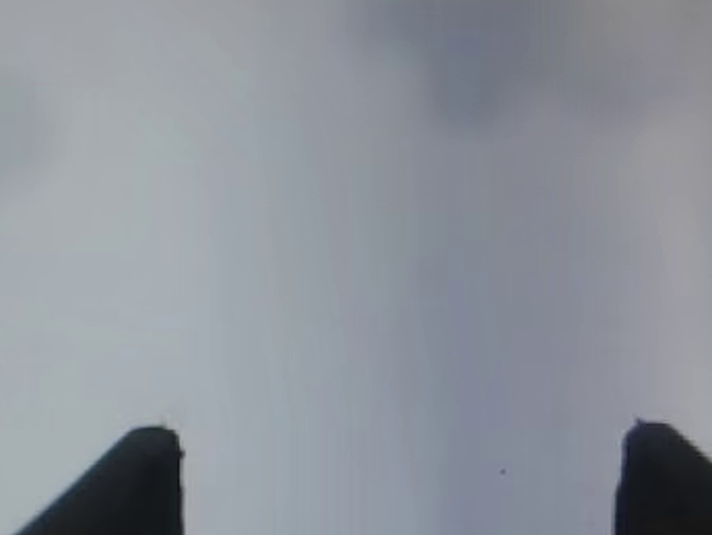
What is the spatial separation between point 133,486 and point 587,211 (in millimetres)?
220

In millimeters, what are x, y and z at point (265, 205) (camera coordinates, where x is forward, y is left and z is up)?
(289, 26, 18)

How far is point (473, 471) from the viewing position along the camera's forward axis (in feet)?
0.98

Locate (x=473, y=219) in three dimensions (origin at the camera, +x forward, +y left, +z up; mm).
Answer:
(295, -34, 14)

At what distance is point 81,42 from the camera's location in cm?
28.1

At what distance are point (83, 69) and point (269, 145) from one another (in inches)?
2.15

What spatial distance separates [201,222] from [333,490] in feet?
0.28

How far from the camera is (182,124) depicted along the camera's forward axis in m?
0.28

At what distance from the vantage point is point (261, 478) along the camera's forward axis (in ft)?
0.96

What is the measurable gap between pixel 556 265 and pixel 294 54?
0.322 ft

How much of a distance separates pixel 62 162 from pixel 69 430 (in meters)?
0.07

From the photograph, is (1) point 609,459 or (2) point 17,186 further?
(1) point 609,459

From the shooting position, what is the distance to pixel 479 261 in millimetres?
296

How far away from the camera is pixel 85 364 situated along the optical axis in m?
0.29

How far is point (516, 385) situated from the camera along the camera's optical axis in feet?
0.98

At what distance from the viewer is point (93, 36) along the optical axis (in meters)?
0.28

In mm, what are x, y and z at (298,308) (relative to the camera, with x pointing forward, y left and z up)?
(291, 17, -12)

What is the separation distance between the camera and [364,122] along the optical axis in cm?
29.0
